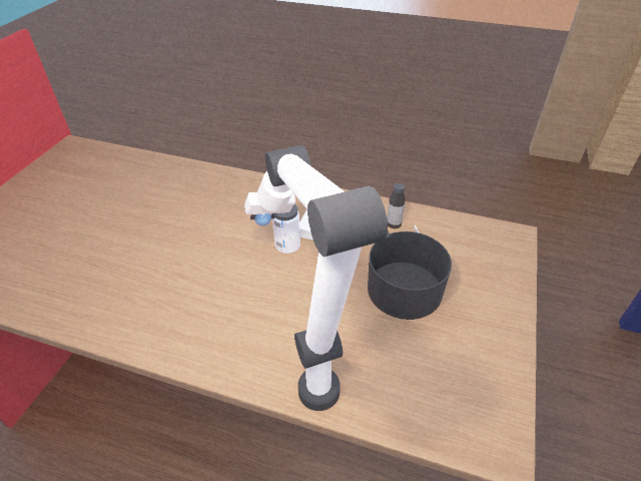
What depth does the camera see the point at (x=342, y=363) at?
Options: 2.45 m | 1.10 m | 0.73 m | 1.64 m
1.10 m
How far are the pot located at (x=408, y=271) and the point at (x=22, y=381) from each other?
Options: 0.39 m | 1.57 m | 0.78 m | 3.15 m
1.57 m
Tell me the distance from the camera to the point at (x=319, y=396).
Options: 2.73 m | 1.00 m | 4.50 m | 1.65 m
1.00 m
